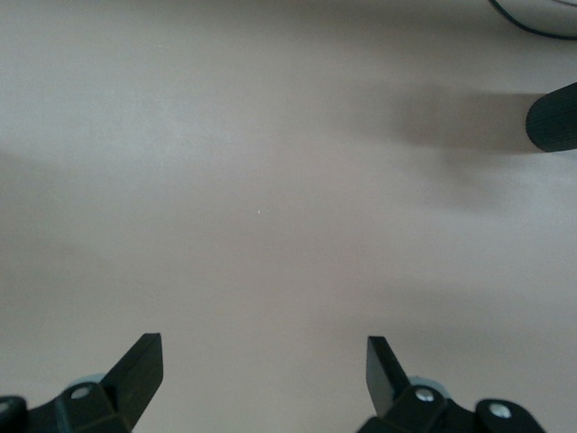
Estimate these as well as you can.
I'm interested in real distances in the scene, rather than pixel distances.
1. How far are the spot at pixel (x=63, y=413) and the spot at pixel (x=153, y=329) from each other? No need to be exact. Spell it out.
Fifty-seven centimetres.
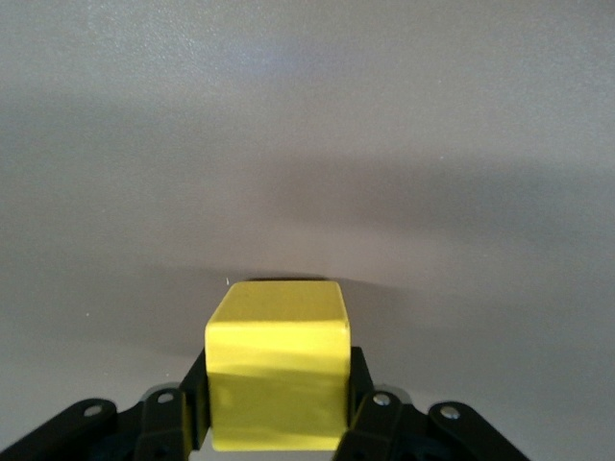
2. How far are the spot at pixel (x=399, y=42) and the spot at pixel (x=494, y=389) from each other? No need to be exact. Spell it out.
Eighteen centimetres.
